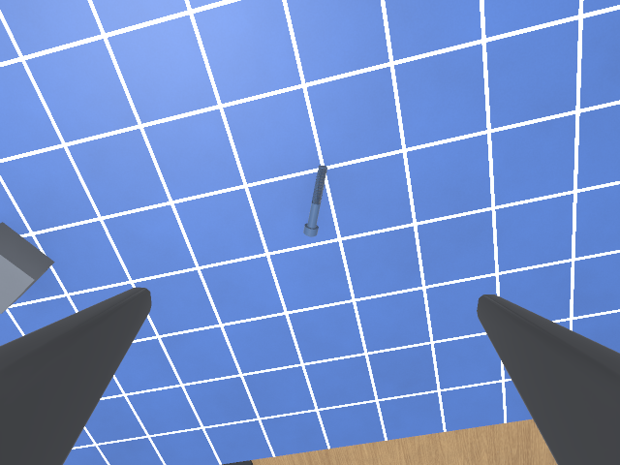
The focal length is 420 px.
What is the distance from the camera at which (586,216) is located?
230mm

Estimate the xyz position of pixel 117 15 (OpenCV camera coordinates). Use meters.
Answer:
(-0.087, -0.098, 0.192)

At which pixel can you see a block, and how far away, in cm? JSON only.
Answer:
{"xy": [18, 265], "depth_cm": 22.8}

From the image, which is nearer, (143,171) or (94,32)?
(94,32)

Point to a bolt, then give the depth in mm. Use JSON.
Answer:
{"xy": [316, 202], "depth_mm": 223}

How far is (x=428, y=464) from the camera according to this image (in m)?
1.601

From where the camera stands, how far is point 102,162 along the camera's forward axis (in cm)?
22.2

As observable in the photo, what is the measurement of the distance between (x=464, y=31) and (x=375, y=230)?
106mm

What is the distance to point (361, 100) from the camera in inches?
8.10

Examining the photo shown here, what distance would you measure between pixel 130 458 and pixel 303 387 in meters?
0.153

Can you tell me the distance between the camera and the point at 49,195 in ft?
0.755

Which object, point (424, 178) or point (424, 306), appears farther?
point (424, 306)

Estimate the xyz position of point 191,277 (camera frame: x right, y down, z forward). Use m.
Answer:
(-0.071, 0.027, 0.251)

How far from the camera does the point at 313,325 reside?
265 millimetres

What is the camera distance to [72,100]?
20.8 cm

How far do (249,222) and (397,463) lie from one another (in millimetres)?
1667

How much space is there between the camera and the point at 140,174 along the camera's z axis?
22.4cm

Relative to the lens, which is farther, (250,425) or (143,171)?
(250,425)

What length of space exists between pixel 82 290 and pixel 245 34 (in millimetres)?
177
